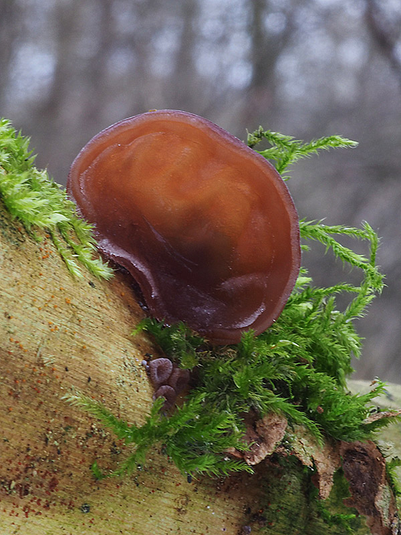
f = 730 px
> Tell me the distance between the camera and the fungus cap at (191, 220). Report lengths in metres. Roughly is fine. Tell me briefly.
Roughly 0.11 m from the viewpoint.
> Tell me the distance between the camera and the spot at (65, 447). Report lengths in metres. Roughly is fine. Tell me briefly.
Roughly 0.10 m from the viewpoint.
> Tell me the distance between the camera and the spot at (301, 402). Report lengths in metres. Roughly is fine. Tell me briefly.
Roughly 0.11 m from the viewpoint.
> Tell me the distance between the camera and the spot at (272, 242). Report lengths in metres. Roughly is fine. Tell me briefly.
Roughly 0.11 m from the viewpoint.
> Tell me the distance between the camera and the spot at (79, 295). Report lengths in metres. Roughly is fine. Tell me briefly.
Roughly 0.10 m from the viewpoint.
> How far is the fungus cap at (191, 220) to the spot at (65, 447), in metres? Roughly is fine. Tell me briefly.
Estimated: 0.04 m.
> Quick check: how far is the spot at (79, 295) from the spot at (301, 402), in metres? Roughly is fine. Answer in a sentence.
I get 0.04 m.
